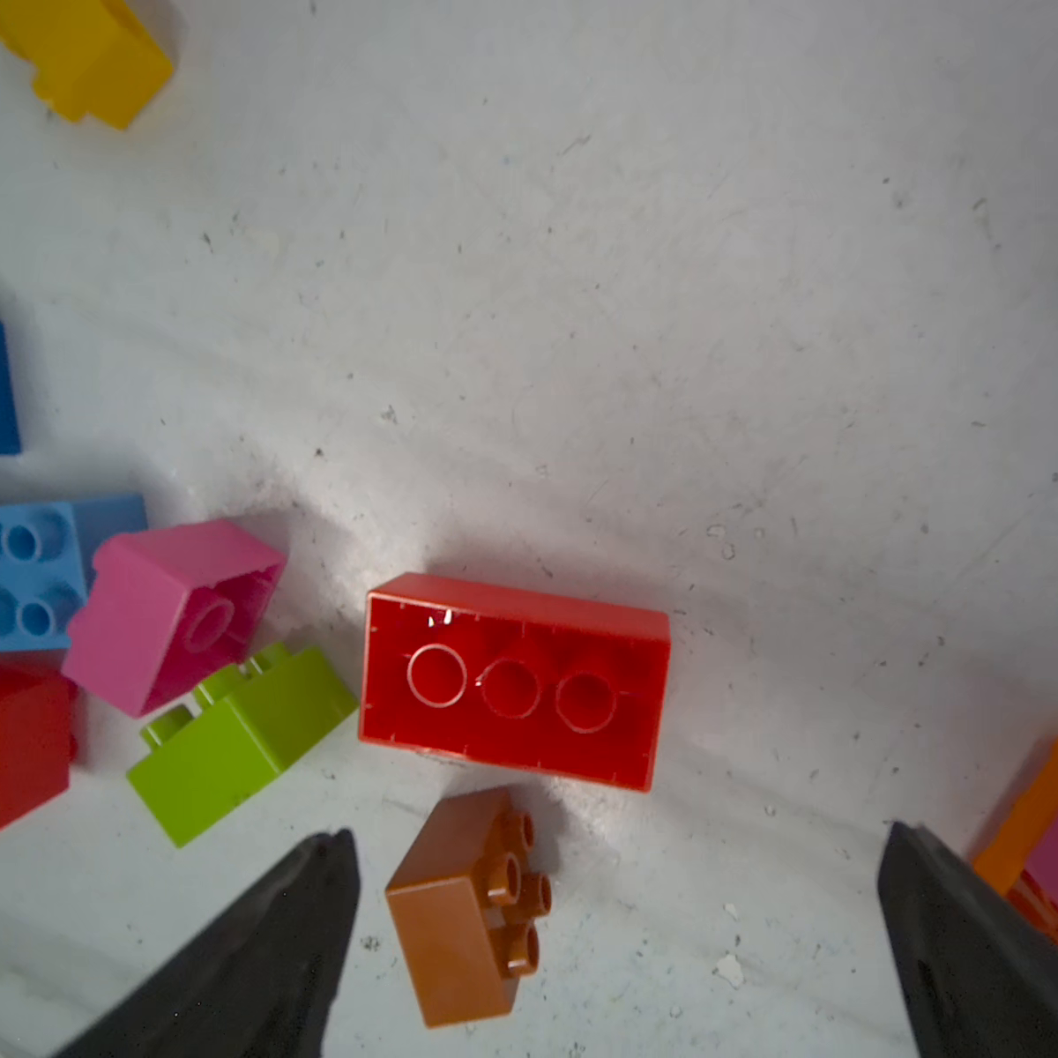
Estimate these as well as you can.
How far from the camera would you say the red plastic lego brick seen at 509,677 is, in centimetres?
12.7 cm
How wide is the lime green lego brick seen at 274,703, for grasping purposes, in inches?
0.9 in
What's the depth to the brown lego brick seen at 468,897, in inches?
4.8 in
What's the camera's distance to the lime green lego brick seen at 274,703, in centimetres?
12.8 cm
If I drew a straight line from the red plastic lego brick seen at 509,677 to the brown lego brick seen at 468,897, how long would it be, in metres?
0.042 m
